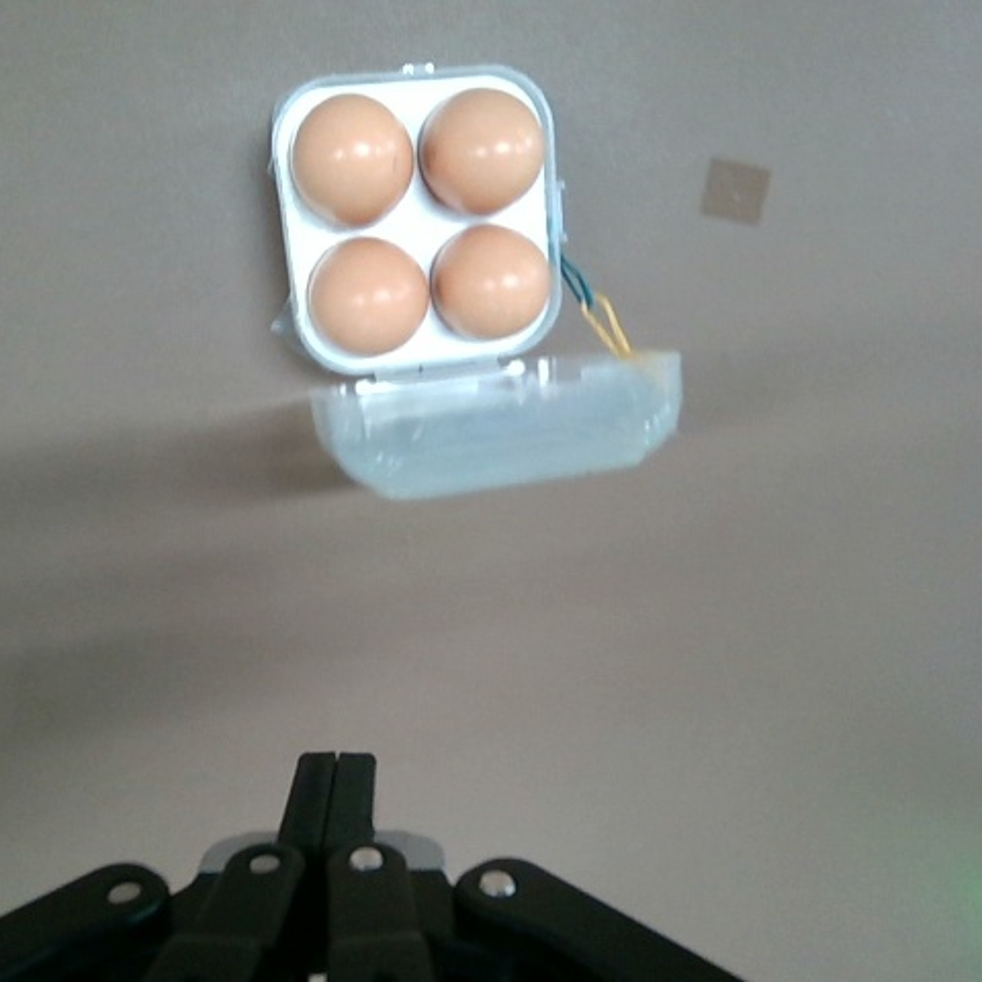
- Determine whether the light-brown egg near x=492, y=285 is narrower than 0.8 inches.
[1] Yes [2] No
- 2
